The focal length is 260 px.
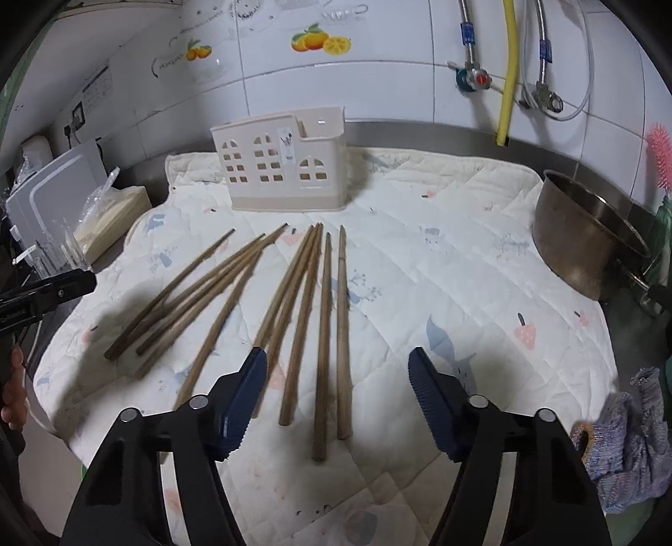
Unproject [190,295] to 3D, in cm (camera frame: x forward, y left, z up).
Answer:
(25.2, 15.9, -1.0)

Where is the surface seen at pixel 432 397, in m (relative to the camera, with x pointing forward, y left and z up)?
(0.084, -0.036, -0.041)

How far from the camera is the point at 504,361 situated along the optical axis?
0.532 feet

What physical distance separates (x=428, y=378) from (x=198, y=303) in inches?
9.15

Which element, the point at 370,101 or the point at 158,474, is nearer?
the point at 158,474

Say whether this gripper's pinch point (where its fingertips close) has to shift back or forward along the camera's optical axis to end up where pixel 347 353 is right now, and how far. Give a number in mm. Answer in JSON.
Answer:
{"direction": "forward", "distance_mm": 57}

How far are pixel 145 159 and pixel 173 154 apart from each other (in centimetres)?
14.5

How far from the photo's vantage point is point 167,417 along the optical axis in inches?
2.48

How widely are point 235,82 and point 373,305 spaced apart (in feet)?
1.531

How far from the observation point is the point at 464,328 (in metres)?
0.191

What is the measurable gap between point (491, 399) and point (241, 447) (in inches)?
6.73

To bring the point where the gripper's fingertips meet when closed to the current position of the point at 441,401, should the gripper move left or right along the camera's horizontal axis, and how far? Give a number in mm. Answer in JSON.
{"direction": "right", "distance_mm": 35}

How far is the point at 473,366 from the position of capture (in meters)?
0.165

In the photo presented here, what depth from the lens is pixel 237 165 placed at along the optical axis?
0.332 meters

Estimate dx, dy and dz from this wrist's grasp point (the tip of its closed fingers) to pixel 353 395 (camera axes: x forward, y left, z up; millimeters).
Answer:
(32, -11, -37)

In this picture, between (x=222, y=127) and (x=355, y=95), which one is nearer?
(x=222, y=127)

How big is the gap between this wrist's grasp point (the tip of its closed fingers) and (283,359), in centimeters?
7.3

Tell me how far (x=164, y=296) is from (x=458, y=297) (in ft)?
1.018

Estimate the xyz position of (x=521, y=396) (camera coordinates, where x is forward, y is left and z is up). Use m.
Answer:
(0.139, -0.135, -0.081)

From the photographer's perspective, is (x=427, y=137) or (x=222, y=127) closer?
(x=222, y=127)

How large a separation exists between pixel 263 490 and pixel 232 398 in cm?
9.3

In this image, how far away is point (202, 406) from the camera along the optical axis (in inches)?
2.73

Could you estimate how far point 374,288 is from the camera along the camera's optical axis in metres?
0.235

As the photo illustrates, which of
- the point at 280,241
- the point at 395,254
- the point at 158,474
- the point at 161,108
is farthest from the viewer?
the point at 161,108

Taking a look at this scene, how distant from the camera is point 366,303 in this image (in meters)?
0.223

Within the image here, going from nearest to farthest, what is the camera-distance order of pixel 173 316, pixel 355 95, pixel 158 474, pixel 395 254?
pixel 158 474 < pixel 173 316 < pixel 395 254 < pixel 355 95

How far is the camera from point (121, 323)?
0.223m
